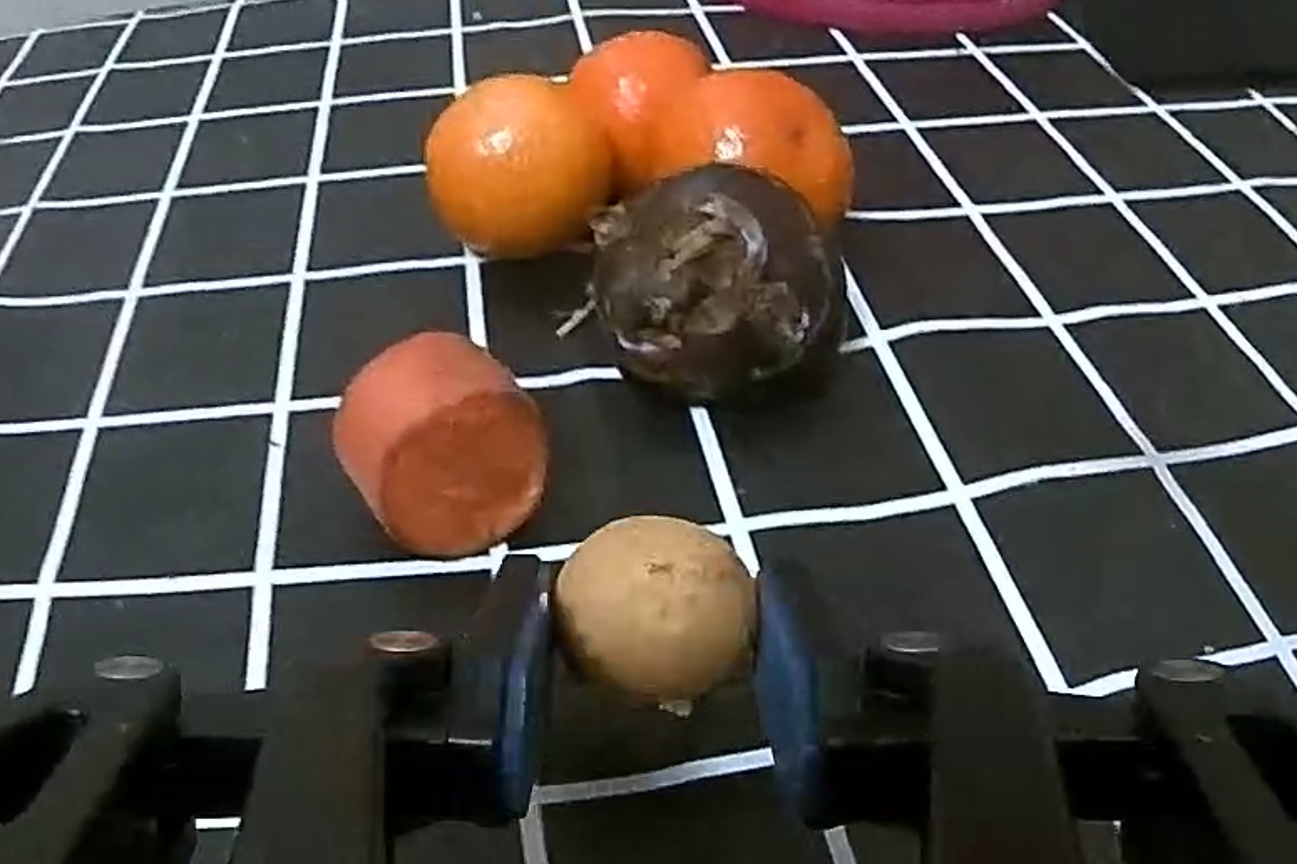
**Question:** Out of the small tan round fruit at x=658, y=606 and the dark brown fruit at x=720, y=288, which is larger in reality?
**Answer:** dark brown fruit

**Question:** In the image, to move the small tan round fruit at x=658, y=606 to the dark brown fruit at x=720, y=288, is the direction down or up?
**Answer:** up

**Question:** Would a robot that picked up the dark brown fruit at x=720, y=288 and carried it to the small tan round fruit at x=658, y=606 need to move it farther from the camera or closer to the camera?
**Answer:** closer

